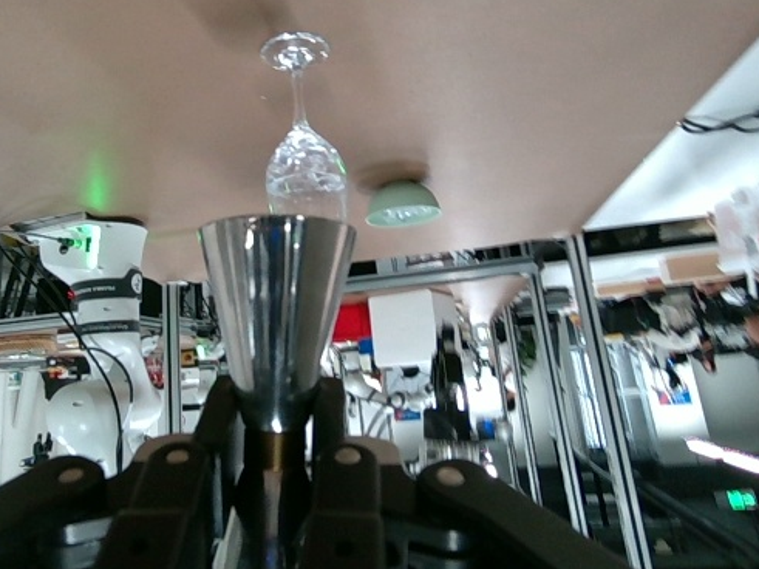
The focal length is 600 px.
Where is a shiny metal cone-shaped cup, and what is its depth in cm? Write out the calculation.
Pixel: (275, 269)
Endpoints: (277, 215), (277, 432)
Span in pixels = 432 − 215 = 217 px
Physical span ≈ 5.1 cm
Distance = focal length × physical span / span in pixels = 600 × 5.1 / 217 = 14.1 cm
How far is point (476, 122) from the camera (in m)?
0.83
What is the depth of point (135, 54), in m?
0.59
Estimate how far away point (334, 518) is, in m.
0.09
